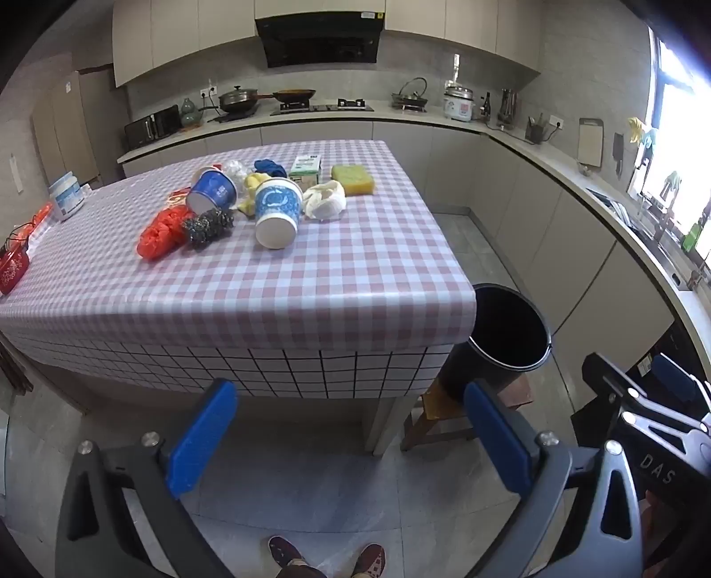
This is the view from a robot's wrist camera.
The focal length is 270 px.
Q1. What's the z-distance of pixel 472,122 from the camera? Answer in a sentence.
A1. Seen from the camera, pixel 472,122 lies at a depth of 162.7 centimetres.

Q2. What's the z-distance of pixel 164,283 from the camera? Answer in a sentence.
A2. Seen from the camera, pixel 164,283 lies at a depth of 29.8 centimetres.

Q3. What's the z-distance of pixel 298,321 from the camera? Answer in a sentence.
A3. Seen from the camera, pixel 298,321 lies at a depth of 28.2 centimetres.

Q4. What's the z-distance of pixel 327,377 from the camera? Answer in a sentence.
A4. Seen from the camera, pixel 327,377 lies at a depth of 39.1 centimetres.

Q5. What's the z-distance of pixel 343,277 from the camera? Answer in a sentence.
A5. Seen from the camera, pixel 343,277 lies at a depth of 30.3 centimetres.

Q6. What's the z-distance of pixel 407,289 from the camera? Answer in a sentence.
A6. Seen from the camera, pixel 407,289 lies at a depth of 28.8 centimetres.

